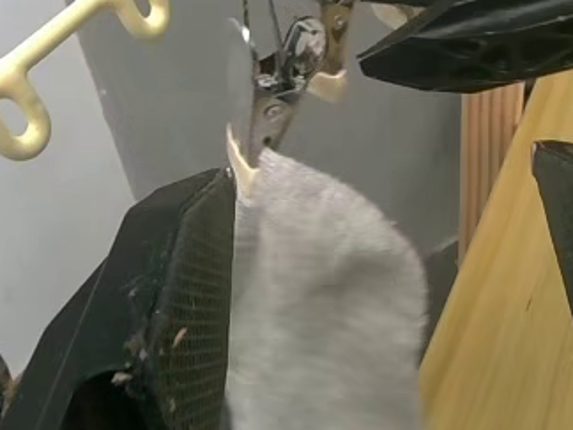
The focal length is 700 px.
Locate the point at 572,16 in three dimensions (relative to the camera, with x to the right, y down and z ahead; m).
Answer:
(0.062, -0.043, 0.143)

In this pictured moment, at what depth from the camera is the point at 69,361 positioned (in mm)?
69

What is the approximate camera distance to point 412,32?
0.501 ft

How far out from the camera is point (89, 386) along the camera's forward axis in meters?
0.067

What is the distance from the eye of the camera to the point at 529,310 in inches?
15.05

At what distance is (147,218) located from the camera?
84mm

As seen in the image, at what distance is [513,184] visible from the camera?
1.499 ft

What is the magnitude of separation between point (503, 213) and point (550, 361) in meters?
0.111

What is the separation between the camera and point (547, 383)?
1.146 ft

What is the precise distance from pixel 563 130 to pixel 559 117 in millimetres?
17

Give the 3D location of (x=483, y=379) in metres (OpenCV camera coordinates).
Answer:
(0.100, 0.083, 0.354)

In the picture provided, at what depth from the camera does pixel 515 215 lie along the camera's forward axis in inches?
17.11

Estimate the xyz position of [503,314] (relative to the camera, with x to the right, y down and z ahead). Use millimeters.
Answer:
(120, 54, 382)

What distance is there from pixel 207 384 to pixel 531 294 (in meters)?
0.340

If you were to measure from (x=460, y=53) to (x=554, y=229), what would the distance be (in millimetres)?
61

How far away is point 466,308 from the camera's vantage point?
1.270ft
